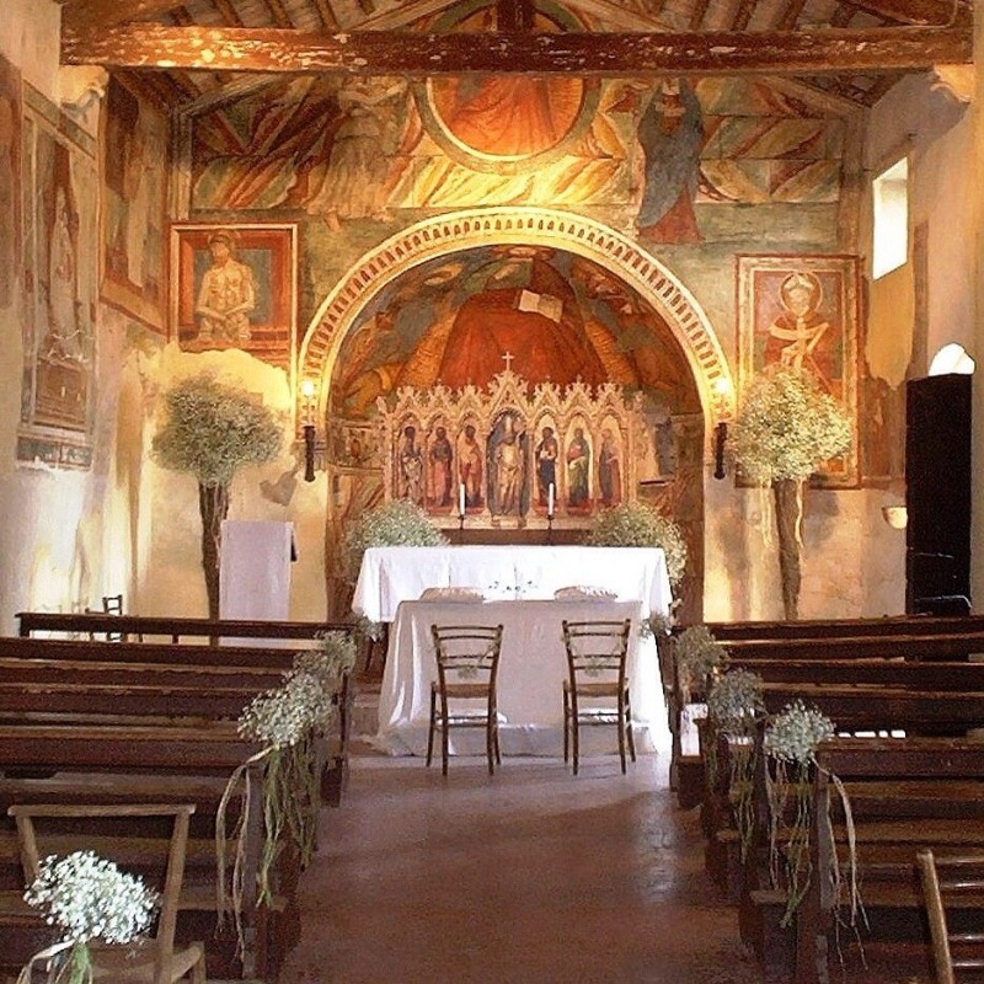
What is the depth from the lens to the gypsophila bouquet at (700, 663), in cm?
717.2
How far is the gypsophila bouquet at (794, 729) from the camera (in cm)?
492.6
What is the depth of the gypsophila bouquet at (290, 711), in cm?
541.0
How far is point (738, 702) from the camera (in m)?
5.906
